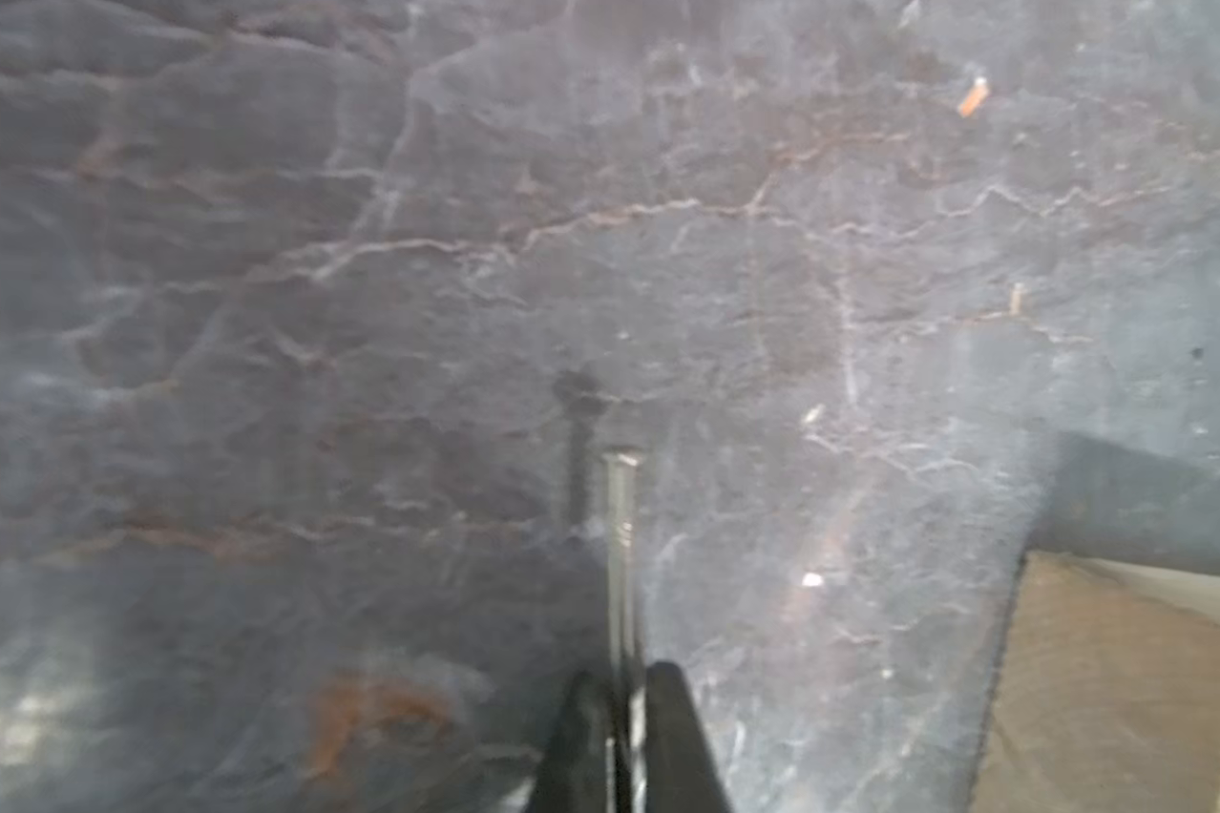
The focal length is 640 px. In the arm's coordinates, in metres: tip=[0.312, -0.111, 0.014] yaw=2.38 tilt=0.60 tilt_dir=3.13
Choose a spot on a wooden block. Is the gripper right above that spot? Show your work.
Wooden block: pixel (1168, 806)
Where the gripper would land: (617, 704)
Gap right in the picture ≈ 0.092 m
Gap up in the picture ≈ -0.027 m
Picture right, in the arm's axes = (cos(yaw), sin(yaw)) = (cos(2.38), sin(2.38)) = (-0.724, 0.690)
Picture up, in the arm's axes = (-sin(yaw), cos(yaw)) = (-0.690, -0.724)
Move = gap right × picture right + gap up × picture up = 0.092 × (-0.724, 0.690) + (-0.027) × (-0.690, -0.724) = (-0.048, 0.083) m
Goal = tip + move = (0.312, -0.111) + (-0.048, 0.083) = (0.264, -0.028) m
Distance to move = √((-0.048)² + 0.083²) = 0.096 m
Lined up (within 0.02 m)? 0.096 ≥ 0.02, so no
